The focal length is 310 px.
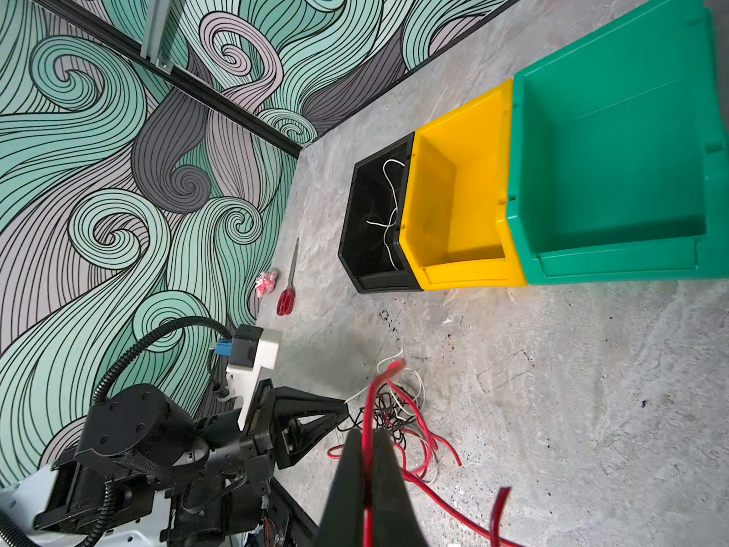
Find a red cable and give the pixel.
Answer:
[371, 398]

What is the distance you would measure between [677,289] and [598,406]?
10.0cm

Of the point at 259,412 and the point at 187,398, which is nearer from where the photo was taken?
the point at 259,412

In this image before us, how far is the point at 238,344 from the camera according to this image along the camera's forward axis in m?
0.300

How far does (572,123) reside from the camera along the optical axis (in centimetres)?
30.6

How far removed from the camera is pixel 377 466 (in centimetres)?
7.6

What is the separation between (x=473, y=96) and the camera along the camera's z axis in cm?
43.0

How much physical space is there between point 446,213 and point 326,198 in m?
0.361

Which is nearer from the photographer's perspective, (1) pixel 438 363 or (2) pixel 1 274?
(1) pixel 438 363

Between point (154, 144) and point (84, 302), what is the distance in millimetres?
360

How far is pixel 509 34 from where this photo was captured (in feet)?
1.348

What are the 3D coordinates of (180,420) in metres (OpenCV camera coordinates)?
(-0.178, 0.133, 0.300)

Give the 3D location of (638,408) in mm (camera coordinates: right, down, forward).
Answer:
(199, 92, 222)

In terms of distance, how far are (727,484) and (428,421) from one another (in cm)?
22.2

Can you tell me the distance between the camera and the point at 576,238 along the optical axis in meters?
0.279

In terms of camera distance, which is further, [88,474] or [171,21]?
[171,21]

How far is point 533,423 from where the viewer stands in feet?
0.884

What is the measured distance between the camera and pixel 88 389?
2.097ft
